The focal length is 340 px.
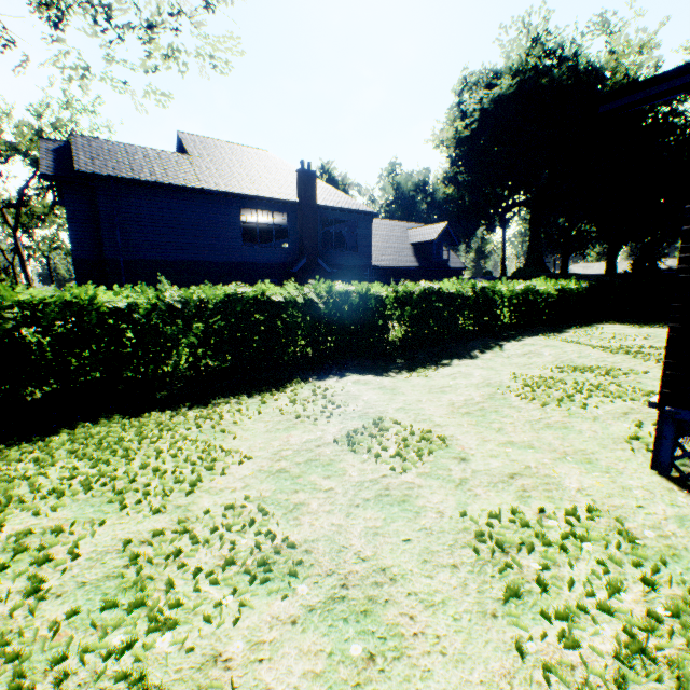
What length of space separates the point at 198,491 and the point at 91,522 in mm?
1057

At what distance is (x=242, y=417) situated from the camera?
6375mm

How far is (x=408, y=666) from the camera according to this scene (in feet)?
7.18

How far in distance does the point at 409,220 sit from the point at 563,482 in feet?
241

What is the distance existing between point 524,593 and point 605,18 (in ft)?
195

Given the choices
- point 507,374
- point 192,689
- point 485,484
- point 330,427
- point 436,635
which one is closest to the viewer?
point 192,689

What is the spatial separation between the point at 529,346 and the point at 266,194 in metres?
15.2

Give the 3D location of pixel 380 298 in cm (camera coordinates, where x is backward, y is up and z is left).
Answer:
(-1215, 165, -123)

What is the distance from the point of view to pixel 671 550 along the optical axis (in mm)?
3059

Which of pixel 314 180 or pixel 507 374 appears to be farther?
pixel 314 180

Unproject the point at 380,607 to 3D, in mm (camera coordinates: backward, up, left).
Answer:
(-2594, -1974, -263)

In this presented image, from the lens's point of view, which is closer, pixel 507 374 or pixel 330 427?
pixel 330 427

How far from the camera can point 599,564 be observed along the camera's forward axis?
291cm

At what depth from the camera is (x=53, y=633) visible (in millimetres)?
2404

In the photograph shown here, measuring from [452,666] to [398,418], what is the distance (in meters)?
4.06

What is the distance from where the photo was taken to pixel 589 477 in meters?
4.30

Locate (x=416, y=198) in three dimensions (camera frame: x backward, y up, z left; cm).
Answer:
(-7025, 2975, -1460)

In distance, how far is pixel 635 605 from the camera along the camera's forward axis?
255cm

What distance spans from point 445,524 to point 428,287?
10665 mm

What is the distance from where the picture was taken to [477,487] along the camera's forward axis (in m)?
4.05

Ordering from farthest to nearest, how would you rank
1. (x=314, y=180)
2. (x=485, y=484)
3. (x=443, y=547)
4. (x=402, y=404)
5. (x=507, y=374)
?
(x=314, y=180)
(x=507, y=374)
(x=402, y=404)
(x=485, y=484)
(x=443, y=547)

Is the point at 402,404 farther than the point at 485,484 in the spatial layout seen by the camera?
Yes

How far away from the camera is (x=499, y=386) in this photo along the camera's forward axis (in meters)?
8.48
